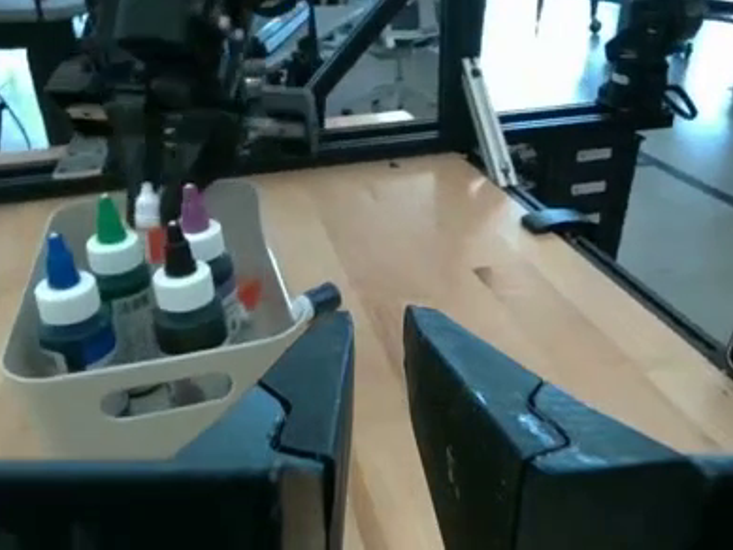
> Question for the scene: gripper goes 30 centimetres ahead in its facing direction — is the translucent tray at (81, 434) still beyond it? Answer yes or no.
no
> Where is the translucent tray left-right relative to the gripper fingers, and how far, in cm? Roughly is fine.
11 centimetres left
> For alignment with the translucent tray, how much vertical motion in the tool frame does the gripper need, in cm? Roughly is fine.
13 centimetres down
